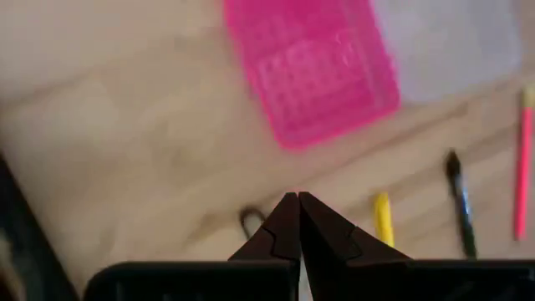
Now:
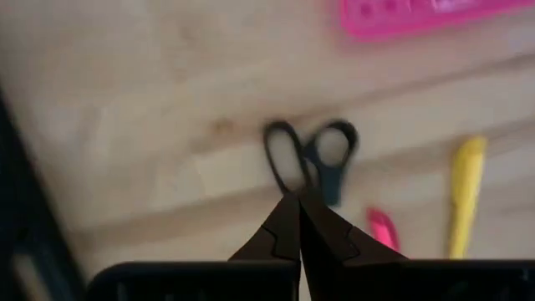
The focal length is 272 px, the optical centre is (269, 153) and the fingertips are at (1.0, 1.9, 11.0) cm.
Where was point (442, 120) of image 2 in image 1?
[358, 185]
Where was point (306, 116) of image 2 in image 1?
[267, 200]
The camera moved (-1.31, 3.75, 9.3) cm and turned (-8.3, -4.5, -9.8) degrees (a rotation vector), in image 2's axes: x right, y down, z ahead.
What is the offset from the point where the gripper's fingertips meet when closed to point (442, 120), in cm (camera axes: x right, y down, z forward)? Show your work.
Match in image 1: (358, 185)
Lens distortion: small
Without the rotation = (358, 185) rotated by (8.3, 4.5, 9.8) degrees = (378, 163)
Parallax in x = 378 − 442 = -64 px
Pixels from centre = 378 − 269 = 109 px
Depth = (focal length × move right − pixels from centre × move ahead) ÷ parallax = (272 × (-1.31) − 109 × 9.3) ÷ (-64) = (-356.32 − 1013.7) ÷ (-64) = -1370.02 ÷ (-64) = 21.4 cm
Right of the camera ≈ 13.8 cm
Down from the camera ≈ -2.6 cm
Offset = (right, down, depth) − fingertips = (13.8, -2.6, 21.4) − (1.0, 1.9, 11.0) = (12.8, -4.5, 10.4) cm
Between the fingers? no
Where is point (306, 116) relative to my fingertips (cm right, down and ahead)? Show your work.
Match in image 1: (267, 200)
Lens distortion: small
Without the rotation = (267, 200) rotated by (8.3, 4.5, 9.8) degrees = (284, 161)
Parallax in y = 161 − 116 = 45 px
Pixels from centre = 161 − 153 = 8 px
Depth = (focal length × move down − pixels from centre × move ahead) ÷ parallax = (272 × 3.75 − 8 × 9.3) ÷ 45 = (1020 − 74.4) ÷ 45 = 945.6 ÷ 45 = 21.0 cm
Right of the camera = (x − centre x) × depth ÷ focal length = (306 − 269) × 21.0 ÷ 272 = 2.9 cm
Down from the camera = (y − centre y) × depth ÷ focal length = (116 − 153) × 21.0 ÷ 272 = -2.9 cm
Offset = (right, down, depth) − fingertips = (2.9, -2.9, 21.0) − (1.0, 1.9, 11.0) = (1.9, -4.8, 10.0) cm
Between the fingers? no
